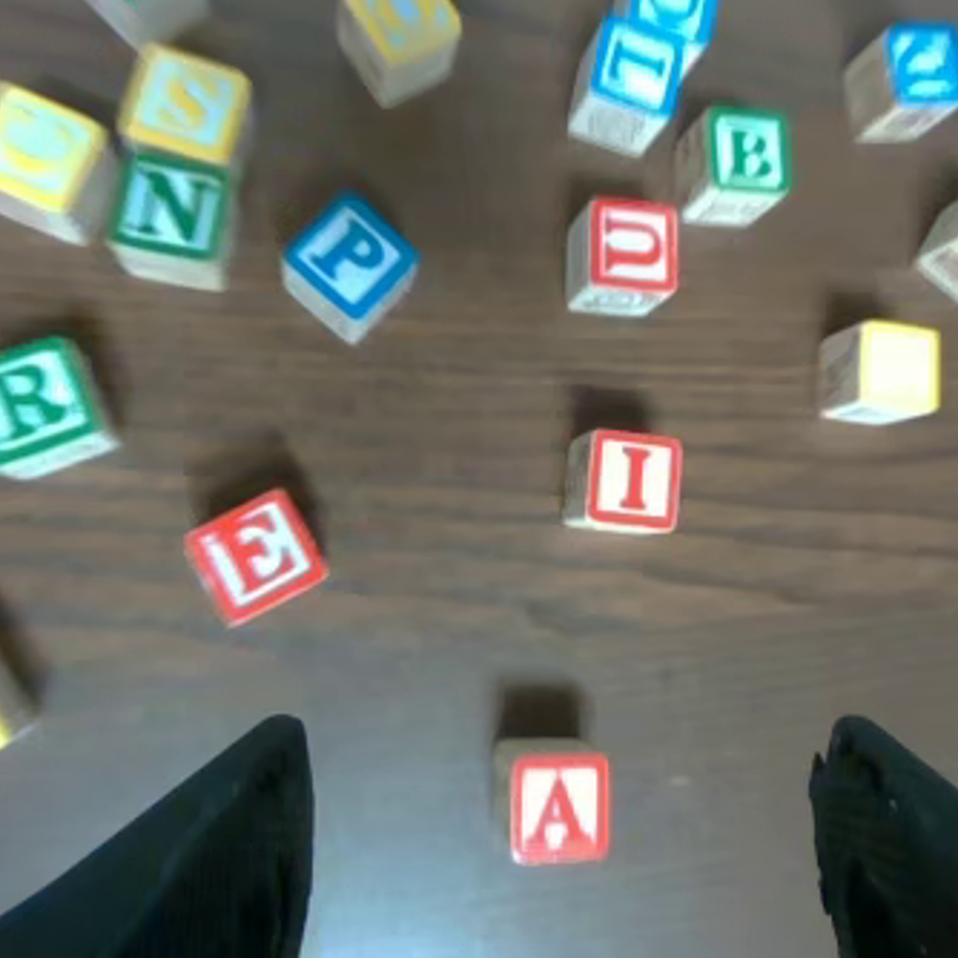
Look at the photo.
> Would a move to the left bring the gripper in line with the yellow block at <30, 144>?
Yes.
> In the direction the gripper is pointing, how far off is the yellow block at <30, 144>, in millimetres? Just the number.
200
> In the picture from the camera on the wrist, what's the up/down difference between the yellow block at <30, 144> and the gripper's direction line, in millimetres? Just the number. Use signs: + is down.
-33
